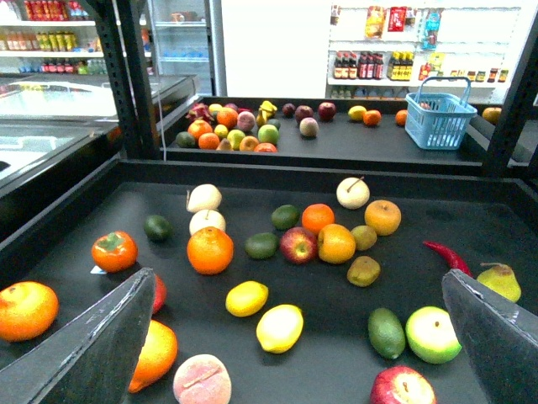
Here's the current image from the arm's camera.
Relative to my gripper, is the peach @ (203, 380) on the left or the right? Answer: left
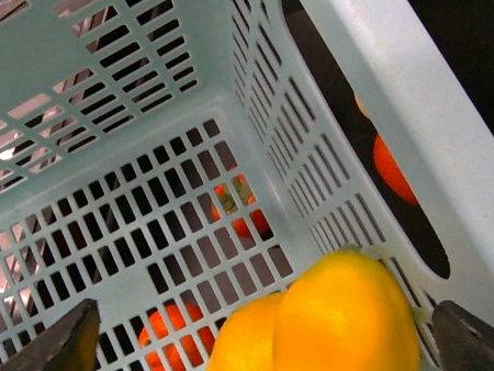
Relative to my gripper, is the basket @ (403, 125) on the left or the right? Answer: right
